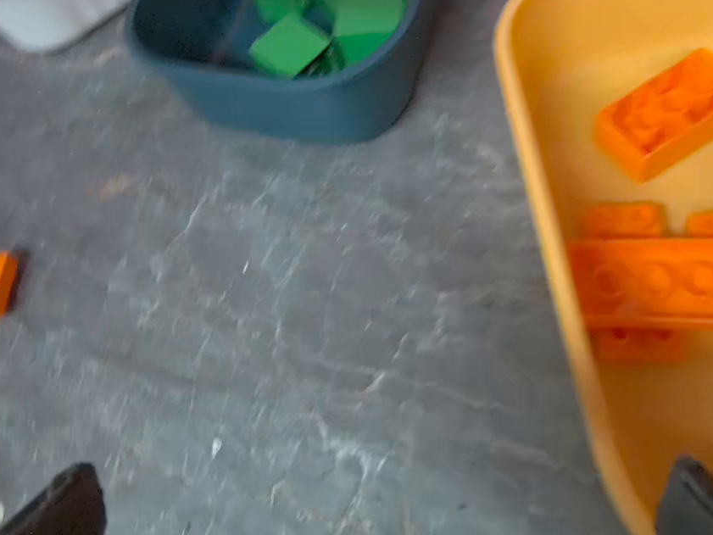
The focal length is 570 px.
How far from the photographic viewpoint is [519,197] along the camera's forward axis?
0.280 meters

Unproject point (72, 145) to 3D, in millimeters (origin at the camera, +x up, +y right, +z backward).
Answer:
(75, -181, -364)

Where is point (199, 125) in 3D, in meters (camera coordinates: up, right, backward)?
(0.083, -0.096, -0.347)

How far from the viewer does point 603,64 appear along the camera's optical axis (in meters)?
0.287

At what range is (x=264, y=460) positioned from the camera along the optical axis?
0.855ft

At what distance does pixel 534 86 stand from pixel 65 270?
26.9cm

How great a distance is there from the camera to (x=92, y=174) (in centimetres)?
35.0

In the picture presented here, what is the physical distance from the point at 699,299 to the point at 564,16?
0.136 m

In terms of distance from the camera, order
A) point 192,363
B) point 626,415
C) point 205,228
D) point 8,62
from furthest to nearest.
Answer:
1. point 8,62
2. point 205,228
3. point 192,363
4. point 626,415

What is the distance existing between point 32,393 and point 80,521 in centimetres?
23.3

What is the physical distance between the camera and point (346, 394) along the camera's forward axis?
0.264m

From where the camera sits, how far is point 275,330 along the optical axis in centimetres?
28.3

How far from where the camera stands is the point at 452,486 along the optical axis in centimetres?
24.0

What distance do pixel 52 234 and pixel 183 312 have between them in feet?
0.347

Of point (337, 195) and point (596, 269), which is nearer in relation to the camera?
point (596, 269)

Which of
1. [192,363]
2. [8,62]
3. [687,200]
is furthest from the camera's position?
[8,62]

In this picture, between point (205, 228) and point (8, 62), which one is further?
point (8, 62)

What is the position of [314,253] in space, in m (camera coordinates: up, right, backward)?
(0.008, -0.021, -0.294)

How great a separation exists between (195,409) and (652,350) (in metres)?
0.197

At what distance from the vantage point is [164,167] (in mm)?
340

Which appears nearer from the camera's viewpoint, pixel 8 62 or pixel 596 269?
pixel 596 269

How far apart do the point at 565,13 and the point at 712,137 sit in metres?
0.088

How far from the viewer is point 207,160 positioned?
0.334 m
